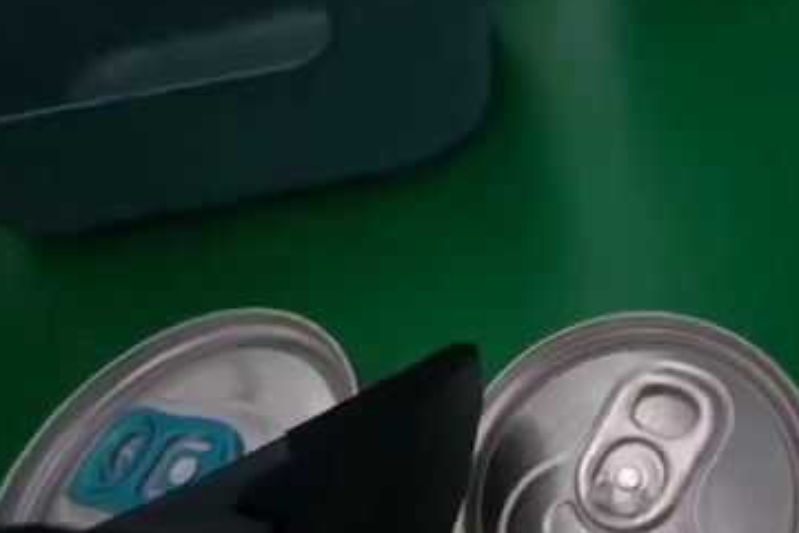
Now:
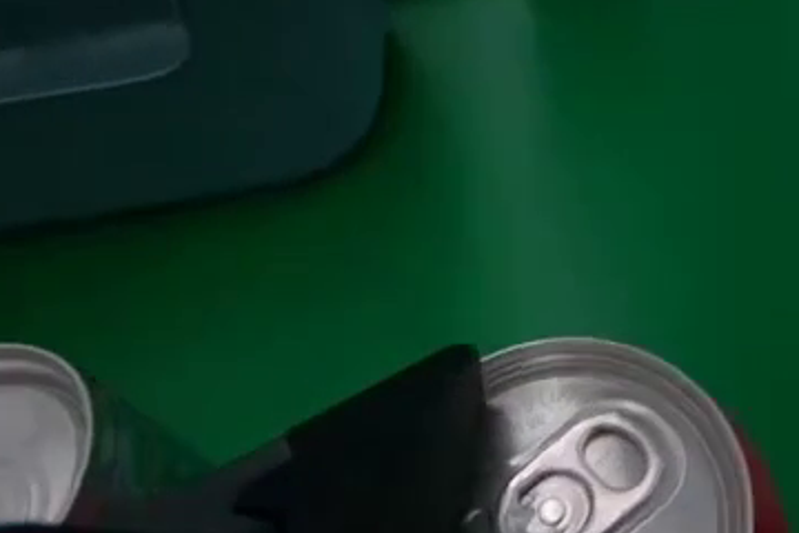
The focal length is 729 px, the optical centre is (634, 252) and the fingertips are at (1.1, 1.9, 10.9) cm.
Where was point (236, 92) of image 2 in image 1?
[367, 80]
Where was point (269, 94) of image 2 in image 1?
[396, 82]
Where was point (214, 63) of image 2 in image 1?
[349, 51]
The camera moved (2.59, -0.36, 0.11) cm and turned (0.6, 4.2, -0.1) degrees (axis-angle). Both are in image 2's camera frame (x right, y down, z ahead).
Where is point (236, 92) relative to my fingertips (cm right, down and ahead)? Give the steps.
Same point in image 1: (367, 80)
Lens distortion: small
Without the rotation = (367, 80) rotated by (-0.6, -4.2, 0.1) degrees = (306, 82)
Parallax in x = 306 - 236 = 70 px
Pixels from centre = 306 - 634 = -328 px
Depth = (focal length · move right - pixels from centre · move ahead) / parallax = (729 · 2.59 - (-328) · 0.11) / 70 = (1888.11 - (-36.08)) / 70 = 1924.19 / 70 = 27.5 cm
Right of the camera = (x - centre x) · depth / focal length = (236 - 634) · 27.5 / 729 = -15.0 cm
Down from the camera = (y - centre y) · depth / focal length = (92 - 252) · 27.5 / 729 = -6.0 cm
From the fingertips = (right, down, depth) - fingertips = (-15.0, -6.0, 27.5) - (1.1, 1.9, 10.9) = (-16.1, -7.9, 16.6) cm
Between the fingers? no
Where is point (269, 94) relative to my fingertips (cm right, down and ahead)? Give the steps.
Same point in image 1: (396, 82)
Lens distortion: small
Without the rotation = (396, 82) rotated by (-0.6, -4.2, 0.1) degrees = (336, 85)
Parallax in x = 336 - 269 = 67 px
Pixels from centre = 336 - 634 = -298 px
Depth = (focal length · move right - pixels from centre · move ahead) / parallax = (729 · 2.59 - (-298) · 0.11) / 67 = (1888.11 - (-32.78)) / 67 = 1920.89 / 67 = 28.7 cm
Right of the camera ≈ -14.5 cm
Down from the camera ≈ -6.3 cm
From the fingertips = (right, down, depth) - fingertips = (-14.5, -6.3, 28.7) - (1.1, 1.9, 10.9) = (-15.6, -8.2, 17.8) cm
Between the fingers? no
